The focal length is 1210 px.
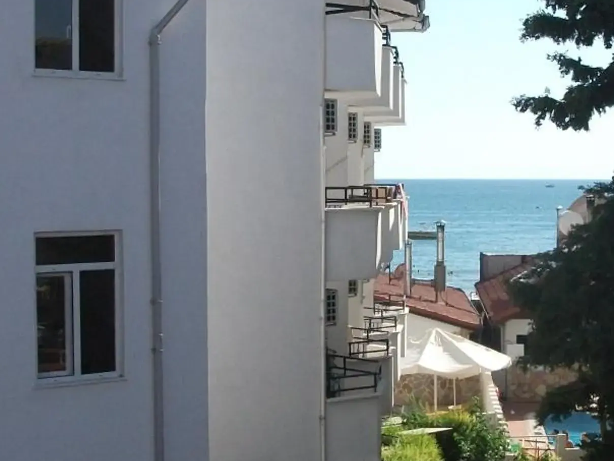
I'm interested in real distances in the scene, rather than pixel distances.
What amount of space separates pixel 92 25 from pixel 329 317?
353 inches

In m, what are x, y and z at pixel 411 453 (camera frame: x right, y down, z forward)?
(2.03, 4.27, 23.22)

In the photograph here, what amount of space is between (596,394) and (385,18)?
1368 centimetres

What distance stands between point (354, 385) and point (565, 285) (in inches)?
231

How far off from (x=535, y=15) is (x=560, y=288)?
2.93 metres

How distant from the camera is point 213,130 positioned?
15.9 m

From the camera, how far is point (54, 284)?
1174 cm

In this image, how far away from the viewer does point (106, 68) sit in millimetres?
11916

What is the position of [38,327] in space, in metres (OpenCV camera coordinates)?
(-2.49, 0.91, 11.66)

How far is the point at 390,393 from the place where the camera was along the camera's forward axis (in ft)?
66.5

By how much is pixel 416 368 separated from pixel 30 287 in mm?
19102

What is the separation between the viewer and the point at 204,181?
1254cm

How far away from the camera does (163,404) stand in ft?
40.2

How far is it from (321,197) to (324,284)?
1266 millimetres

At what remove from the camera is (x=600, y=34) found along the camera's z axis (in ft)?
40.9

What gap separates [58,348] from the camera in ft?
38.6

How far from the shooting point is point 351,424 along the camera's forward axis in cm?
1729

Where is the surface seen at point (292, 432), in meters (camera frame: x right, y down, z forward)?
(-0.19, 2.74, 16.58)
